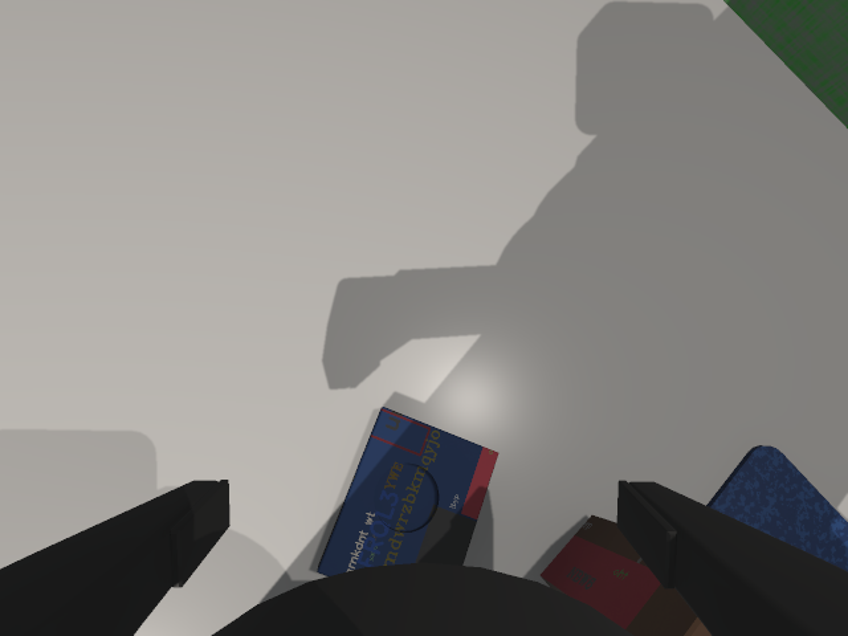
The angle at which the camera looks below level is 74 deg.
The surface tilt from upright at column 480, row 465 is 90 deg.
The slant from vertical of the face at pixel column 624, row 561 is 0 deg.
